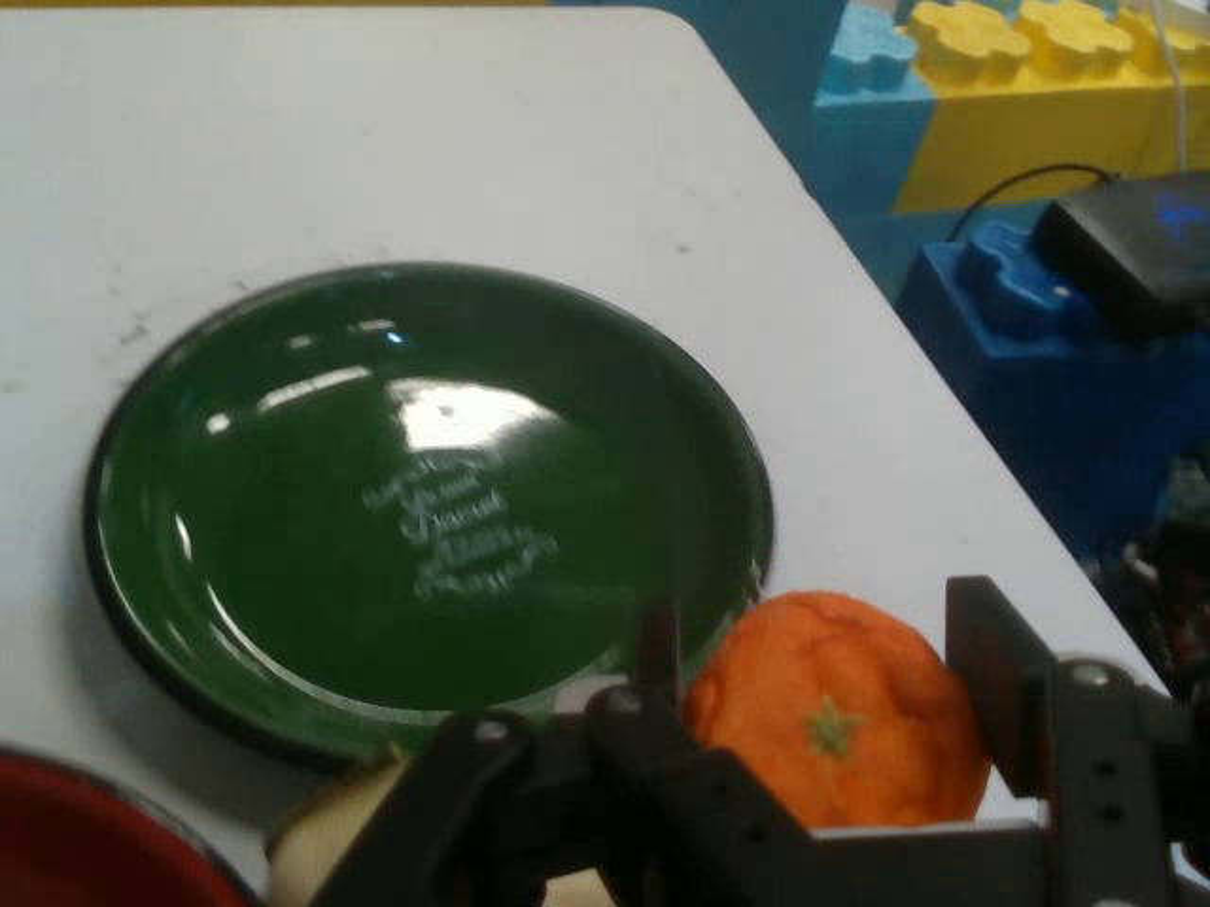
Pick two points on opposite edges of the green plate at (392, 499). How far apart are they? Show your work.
Real span ≈ 22.9 cm
Edge pixels: (92, 571), (744, 427)
Span in the image = sqrt((744 - 92)^2 + (571 - 427)^2) = 668 px
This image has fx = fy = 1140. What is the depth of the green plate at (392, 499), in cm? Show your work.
Depth = focal length * real span / span in the image = 1140 * 22.9 / 668 = 39.1 cm
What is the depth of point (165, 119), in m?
0.547
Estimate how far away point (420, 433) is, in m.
0.438
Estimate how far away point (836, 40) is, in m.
1.174
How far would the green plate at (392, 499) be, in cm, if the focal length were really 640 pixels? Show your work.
Depth = focal length * real span / span in the image = 640 * 22.9 / 668 = 21.9 cm
